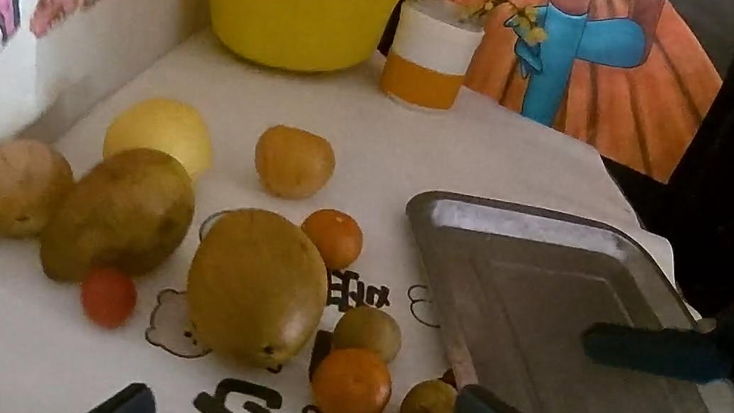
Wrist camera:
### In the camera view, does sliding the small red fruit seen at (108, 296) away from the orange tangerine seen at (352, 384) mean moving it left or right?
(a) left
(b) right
a

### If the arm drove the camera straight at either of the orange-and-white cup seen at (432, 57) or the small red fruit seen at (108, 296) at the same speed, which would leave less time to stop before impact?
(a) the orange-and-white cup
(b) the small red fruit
b

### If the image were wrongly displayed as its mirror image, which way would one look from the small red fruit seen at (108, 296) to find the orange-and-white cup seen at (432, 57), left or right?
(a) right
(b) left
b

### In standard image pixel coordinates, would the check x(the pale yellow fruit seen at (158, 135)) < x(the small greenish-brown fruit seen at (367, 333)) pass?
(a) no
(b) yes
b

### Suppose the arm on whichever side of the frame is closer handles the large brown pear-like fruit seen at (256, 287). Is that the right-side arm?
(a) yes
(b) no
b

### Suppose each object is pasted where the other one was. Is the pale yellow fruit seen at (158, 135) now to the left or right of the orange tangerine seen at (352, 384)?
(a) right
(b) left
a

